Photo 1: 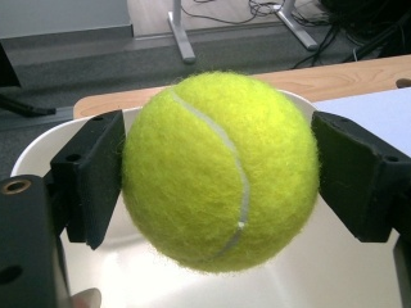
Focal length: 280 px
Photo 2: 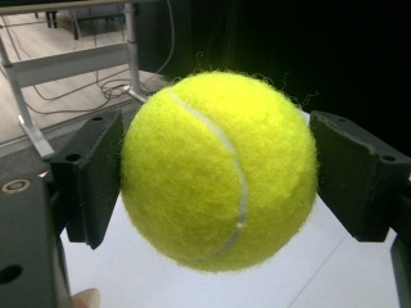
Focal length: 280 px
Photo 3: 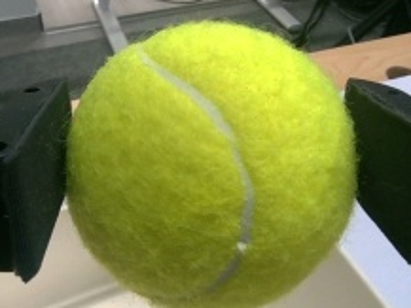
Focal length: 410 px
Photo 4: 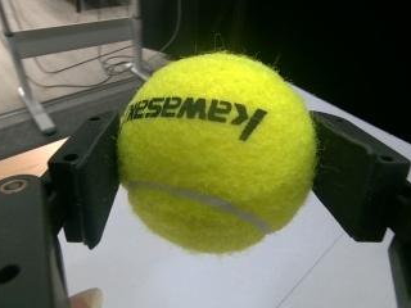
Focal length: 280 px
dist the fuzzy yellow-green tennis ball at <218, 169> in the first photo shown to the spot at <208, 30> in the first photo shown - 1.90m
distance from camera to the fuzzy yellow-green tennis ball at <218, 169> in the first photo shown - 0.08m
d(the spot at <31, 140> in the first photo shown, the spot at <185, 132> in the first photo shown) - 1.34m
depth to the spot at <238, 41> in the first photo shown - 1.75m
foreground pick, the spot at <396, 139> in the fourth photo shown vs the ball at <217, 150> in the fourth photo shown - The ball at <217, 150> in the fourth photo shown
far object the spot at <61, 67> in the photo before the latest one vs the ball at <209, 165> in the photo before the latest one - The spot at <61, 67> in the photo before the latest one
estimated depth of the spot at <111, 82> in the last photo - 1.98m
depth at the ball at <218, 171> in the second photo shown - 0.08m
